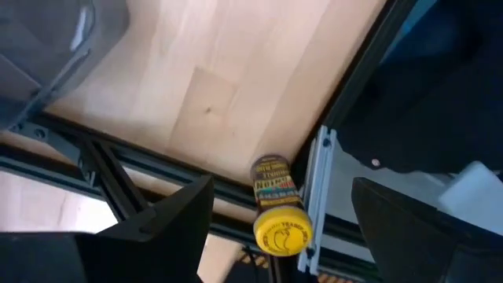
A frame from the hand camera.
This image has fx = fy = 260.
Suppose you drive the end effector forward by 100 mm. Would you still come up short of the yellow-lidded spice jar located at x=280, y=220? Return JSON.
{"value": false}
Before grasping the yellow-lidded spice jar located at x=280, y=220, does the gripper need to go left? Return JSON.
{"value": false}
